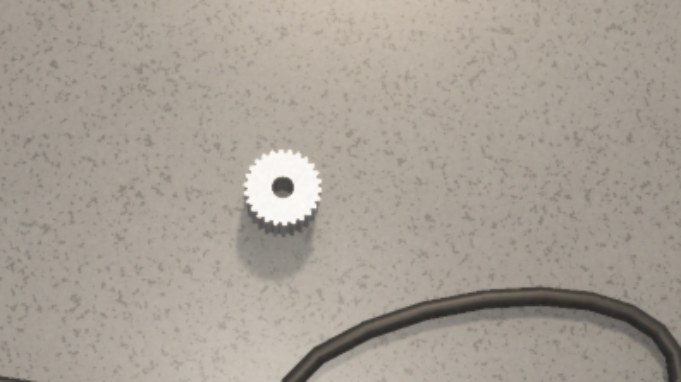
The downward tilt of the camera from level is 76 degrees.
